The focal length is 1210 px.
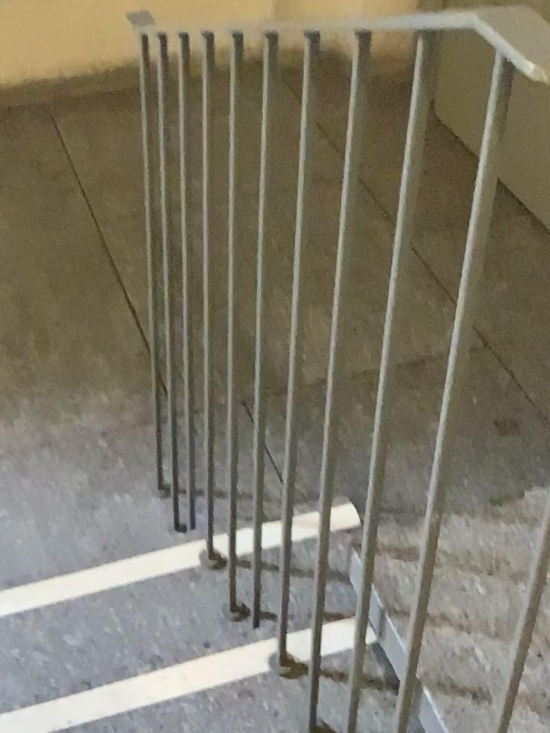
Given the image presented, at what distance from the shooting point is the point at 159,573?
6.98 feet

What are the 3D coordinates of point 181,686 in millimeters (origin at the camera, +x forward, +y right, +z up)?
(1745, -132, -446)

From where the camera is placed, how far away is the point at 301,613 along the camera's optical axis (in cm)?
197

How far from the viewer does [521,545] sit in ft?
5.93

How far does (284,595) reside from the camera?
80.4 inches

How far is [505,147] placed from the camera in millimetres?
3113

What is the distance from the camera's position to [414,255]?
3040 mm

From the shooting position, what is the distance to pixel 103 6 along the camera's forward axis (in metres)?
3.57

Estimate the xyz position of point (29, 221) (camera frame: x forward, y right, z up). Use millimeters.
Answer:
(3133, -648, 379)

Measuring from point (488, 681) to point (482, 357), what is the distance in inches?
46.3

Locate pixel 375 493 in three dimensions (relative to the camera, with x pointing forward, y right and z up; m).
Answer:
(1.40, 0.11, -0.14)

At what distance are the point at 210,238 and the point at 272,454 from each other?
656 millimetres

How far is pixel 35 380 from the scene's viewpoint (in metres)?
2.67

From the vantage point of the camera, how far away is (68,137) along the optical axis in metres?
3.45
